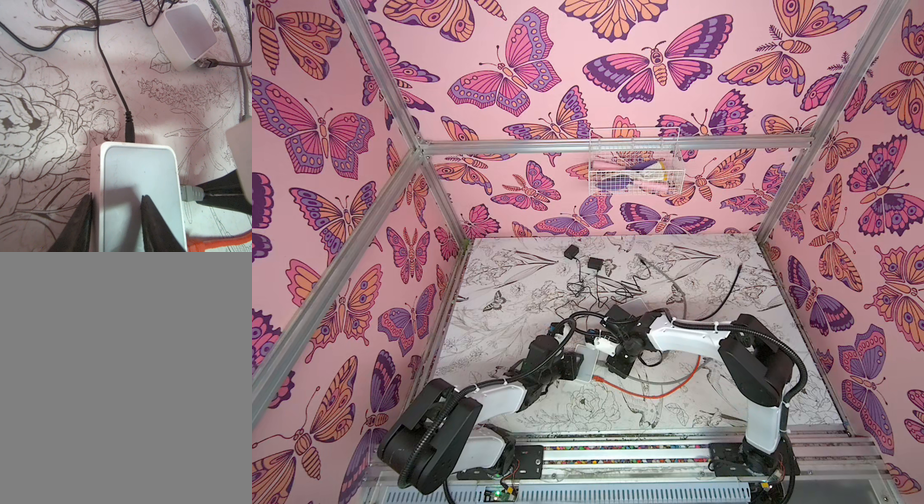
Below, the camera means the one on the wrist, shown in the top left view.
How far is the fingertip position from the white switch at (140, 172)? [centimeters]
The white switch at (140, 172) lies roughly 2.6 centimeters from the fingertips.
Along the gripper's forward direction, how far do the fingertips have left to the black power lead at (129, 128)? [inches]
The axial distance from the jaws to the black power lead at (129, 128) is 1.8 inches.
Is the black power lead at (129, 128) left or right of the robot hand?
Compared with the jaws, the black power lead at (129, 128) is off to the right.
